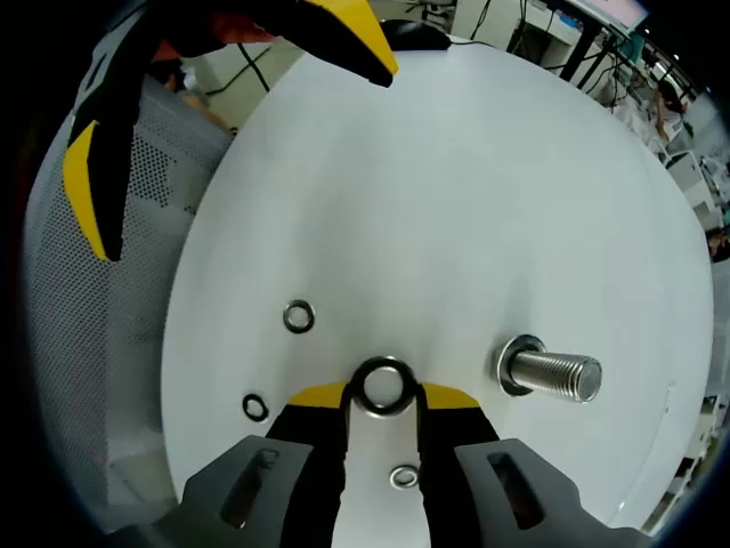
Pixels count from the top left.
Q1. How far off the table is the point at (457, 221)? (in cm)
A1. 0.0 cm.

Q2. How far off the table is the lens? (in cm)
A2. 13.2 cm.

